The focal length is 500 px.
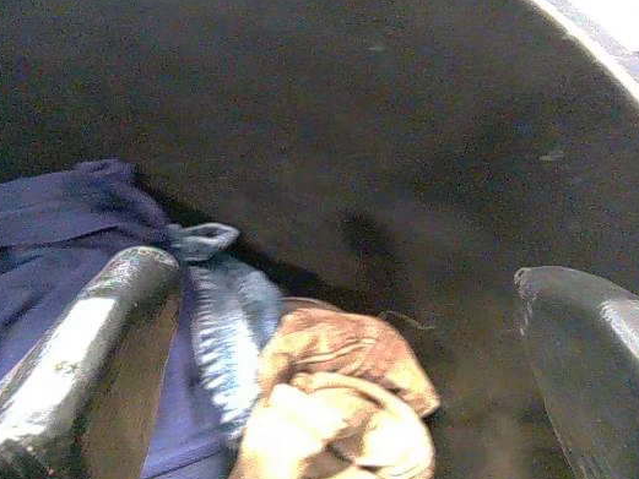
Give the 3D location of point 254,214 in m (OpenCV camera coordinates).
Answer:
(-0.035, -0.013, 0.268)

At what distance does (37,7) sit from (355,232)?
0.547 ft

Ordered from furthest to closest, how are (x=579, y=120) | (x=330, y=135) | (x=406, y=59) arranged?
1. (x=330, y=135)
2. (x=406, y=59)
3. (x=579, y=120)

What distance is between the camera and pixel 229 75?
0.208 meters

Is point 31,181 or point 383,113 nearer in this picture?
point 383,113

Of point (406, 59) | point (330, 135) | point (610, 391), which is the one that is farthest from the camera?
point (330, 135)

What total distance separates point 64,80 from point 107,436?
20.7 cm

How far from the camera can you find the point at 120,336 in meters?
0.067

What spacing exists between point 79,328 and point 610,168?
12.7 cm

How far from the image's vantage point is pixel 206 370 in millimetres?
210

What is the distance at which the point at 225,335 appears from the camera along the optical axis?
0.746 ft

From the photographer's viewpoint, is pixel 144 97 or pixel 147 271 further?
pixel 144 97

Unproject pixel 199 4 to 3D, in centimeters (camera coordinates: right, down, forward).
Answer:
(-4.6, -9.0, 18.6)

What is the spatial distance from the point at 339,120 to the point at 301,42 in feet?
0.115

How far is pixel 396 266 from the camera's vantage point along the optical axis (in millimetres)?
235

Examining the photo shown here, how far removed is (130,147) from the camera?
0.251m

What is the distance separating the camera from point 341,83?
7.57 inches

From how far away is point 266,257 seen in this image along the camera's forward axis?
0.280 m

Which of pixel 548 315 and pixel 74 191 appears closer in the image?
pixel 548 315

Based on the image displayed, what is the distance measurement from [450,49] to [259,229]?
0.147m

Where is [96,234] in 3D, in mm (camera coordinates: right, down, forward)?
(-106, -2, 233)

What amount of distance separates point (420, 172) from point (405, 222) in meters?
0.030

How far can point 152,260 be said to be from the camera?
0.088m
